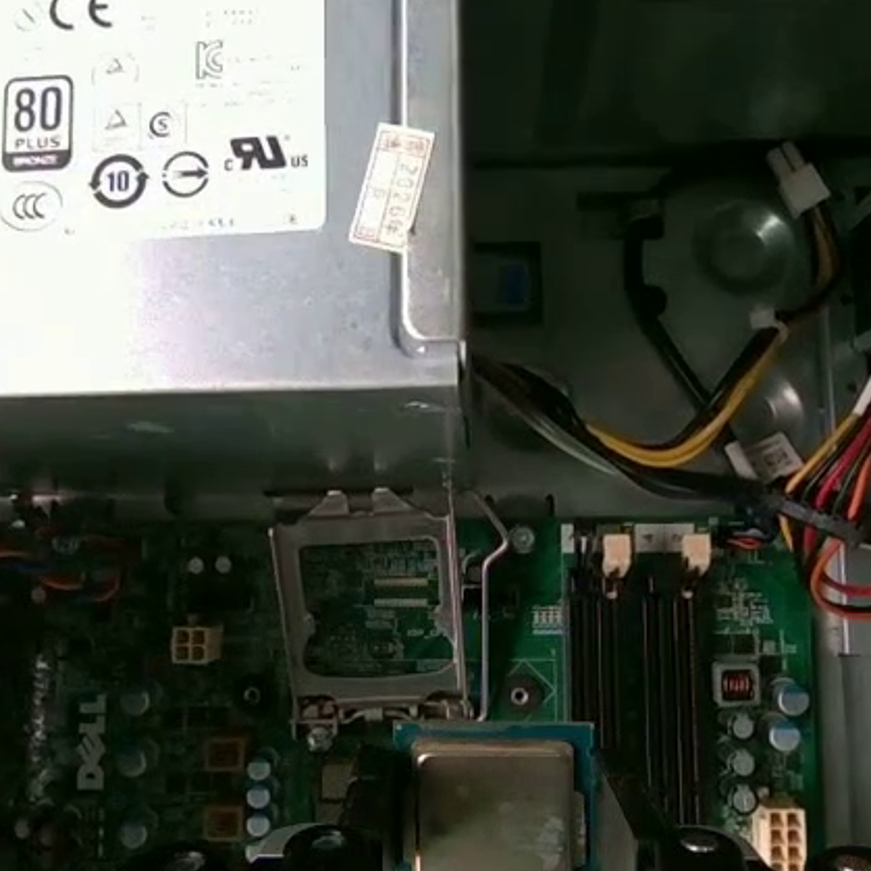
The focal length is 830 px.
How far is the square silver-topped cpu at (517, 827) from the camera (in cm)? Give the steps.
Real size ≈ 3.0 cm
Edges: (414, 827), (576, 827)
Apparent size = 576 - 414 = 162 px
Distance = focal length × real size / apparent size = 830 × 3.0 / 162 = 15.4 cm
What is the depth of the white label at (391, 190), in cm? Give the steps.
Real size ≈ 1.5 cm
Edges: (377, 247), (407, 130)
Apparent size = √((407 - 377)² + (247 - 130)²) = 121 px
Distance = focal length × real size / apparent size = 830 × 1.5 / 121 = 10.3 cm
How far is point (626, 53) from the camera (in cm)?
18.8
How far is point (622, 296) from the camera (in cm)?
24.8
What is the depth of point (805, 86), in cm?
20.1
